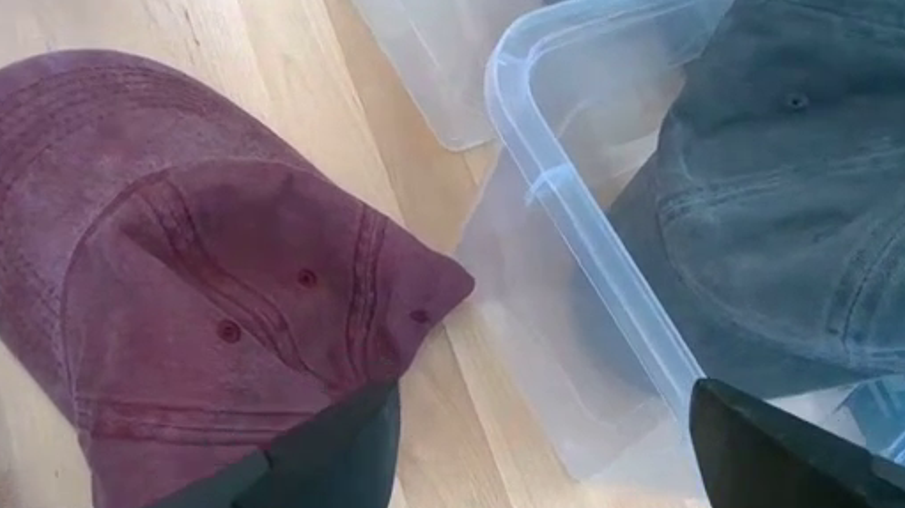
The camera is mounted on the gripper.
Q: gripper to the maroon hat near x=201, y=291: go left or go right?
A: My answer: left.
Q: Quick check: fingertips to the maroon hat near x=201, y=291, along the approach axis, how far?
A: Approximately 0.103 meters.
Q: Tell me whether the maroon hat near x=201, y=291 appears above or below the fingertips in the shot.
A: The maroon hat near x=201, y=291 appears above the fingertips in the shot.
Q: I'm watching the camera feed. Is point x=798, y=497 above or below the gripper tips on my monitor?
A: Point x=798, y=497 appears below the gripper tips in the picture.
